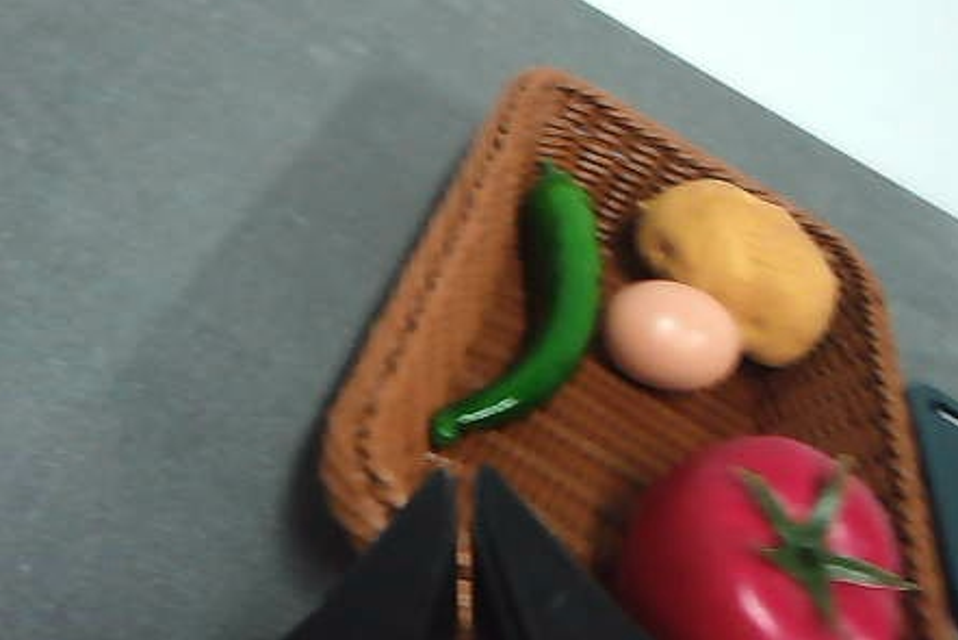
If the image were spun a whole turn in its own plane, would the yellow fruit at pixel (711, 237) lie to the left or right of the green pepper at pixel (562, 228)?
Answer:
right
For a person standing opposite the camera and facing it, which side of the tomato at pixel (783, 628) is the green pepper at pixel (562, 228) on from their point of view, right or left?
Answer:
right
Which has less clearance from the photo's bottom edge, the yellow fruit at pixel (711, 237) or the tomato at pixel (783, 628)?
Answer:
the tomato
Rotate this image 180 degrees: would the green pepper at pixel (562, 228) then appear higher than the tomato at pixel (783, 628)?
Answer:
no
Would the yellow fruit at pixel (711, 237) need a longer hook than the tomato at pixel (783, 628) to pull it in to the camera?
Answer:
yes
